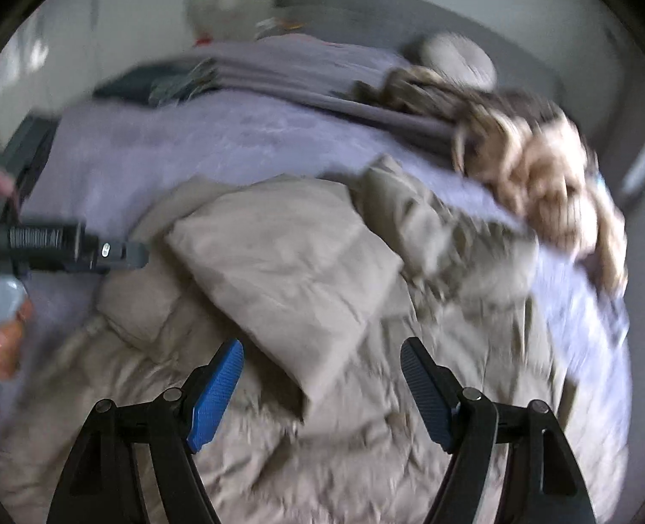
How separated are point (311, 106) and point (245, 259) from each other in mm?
423

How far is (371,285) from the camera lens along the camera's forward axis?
0.196 m

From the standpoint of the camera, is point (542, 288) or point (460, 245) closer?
point (460, 245)

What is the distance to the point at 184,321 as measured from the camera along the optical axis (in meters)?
0.156

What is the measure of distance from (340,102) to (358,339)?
454mm

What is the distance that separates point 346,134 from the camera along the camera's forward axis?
1.329 feet

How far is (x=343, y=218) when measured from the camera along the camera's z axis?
0.753 feet

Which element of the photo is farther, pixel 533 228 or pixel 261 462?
pixel 533 228

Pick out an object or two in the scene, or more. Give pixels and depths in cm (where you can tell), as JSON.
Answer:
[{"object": "cushion", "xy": [455, 56]}, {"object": "bed cover", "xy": [157, 154], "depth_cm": 28.5}, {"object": "jacket", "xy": [285, 273], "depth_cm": 18.0}]

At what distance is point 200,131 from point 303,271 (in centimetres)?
31.1

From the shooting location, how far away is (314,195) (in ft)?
0.772

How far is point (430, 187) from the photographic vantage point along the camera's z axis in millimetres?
361

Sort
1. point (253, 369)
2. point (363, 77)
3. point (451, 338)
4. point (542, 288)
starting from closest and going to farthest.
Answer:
point (253, 369) → point (451, 338) → point (542, 288) → point (363, 77)

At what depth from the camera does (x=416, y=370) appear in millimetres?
86

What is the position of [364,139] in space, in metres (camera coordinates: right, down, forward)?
(0.073, -0.213, 0.409)

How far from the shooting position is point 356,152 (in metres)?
0.372

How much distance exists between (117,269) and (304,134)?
0.326 metres

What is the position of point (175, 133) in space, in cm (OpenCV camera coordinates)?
(-22.7, -20.2, 31.9)
